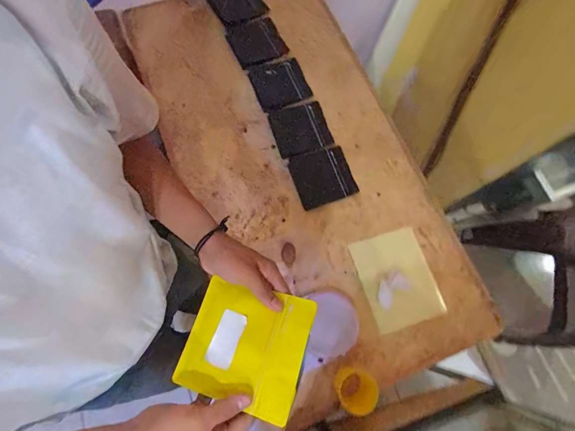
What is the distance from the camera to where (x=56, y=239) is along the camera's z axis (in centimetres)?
25.1

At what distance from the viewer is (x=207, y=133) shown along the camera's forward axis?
32.15 inches

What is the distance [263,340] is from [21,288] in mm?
237

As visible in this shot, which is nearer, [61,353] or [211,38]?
[61,353]

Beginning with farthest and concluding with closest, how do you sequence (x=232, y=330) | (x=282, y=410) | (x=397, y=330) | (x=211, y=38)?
(x=211, y=38), (x=397, y=330), (x=232, y=330), (x=282, y=410)

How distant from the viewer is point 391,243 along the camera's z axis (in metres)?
0.75

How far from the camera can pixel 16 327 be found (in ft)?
0.75

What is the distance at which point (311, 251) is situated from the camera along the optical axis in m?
0.76

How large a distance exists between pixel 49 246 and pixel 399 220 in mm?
696

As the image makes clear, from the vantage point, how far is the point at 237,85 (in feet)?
2.83

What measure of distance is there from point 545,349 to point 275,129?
140.0cm

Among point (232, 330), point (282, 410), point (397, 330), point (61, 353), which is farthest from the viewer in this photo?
point (397, 330)

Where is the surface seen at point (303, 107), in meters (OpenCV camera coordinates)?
(0.042, -0.287, 0.848)

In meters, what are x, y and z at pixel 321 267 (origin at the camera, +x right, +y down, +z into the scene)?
(0.079, 0.121, 0.747)

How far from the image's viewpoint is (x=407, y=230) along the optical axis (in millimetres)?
753

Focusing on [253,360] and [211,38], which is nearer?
[253,360]

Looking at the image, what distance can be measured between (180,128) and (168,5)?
1.217ft

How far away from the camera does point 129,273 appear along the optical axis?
0.39m

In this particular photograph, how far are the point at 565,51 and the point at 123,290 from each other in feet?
3.56

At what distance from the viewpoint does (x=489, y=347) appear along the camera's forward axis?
1.43 metres

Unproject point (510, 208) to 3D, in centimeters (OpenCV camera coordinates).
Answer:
(99.5, -3.2, 142.1)

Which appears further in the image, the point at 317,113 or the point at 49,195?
the point at 317,113

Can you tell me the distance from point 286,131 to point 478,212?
1.16 meters
